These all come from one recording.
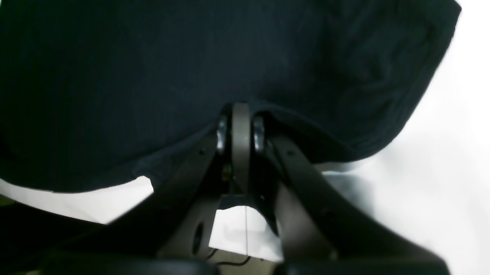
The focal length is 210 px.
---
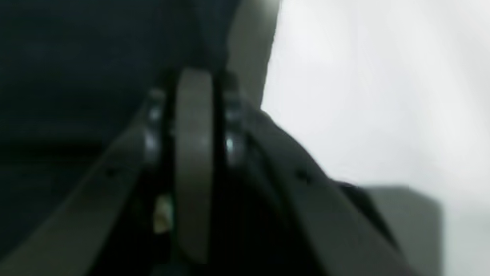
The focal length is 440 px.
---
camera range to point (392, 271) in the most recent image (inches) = 2.5
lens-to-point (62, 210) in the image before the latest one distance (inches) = 12.7
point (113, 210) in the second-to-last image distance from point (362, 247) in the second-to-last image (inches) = 12.8
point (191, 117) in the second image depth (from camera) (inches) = 3.8
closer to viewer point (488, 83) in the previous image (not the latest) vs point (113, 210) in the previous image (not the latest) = point (488, 83) in the previous image (not the latest)
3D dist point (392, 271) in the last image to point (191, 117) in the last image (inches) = 2.1
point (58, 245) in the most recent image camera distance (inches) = 2.6
